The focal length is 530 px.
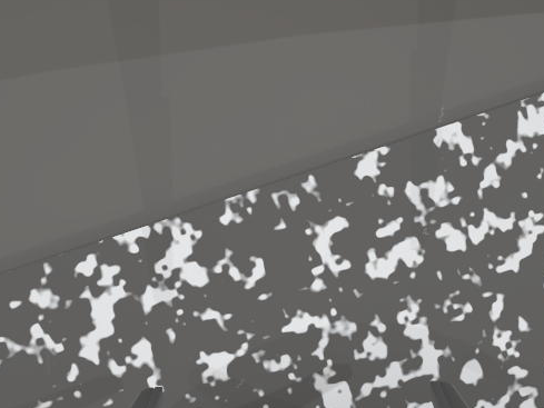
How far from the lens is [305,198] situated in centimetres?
15.1

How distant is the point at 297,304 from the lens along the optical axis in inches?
5.94

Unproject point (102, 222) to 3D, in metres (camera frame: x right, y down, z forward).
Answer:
(-0.047, 0.005, 0.149)

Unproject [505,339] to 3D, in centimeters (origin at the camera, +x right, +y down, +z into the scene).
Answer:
(7.0, 4.0, 15.7)

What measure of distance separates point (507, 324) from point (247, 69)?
0.352 ft

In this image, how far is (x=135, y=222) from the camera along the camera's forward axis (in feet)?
0.491

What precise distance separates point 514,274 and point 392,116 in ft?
0.196

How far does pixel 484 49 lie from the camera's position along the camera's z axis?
0.158 meters

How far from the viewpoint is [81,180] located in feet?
0.486

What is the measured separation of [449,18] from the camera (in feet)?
0.513

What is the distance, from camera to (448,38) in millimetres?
157

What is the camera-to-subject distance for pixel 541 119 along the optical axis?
0.513 feet

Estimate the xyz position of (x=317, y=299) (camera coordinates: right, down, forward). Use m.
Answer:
(0.013, 0.027, 0.151)

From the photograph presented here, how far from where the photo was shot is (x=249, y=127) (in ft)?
0.498
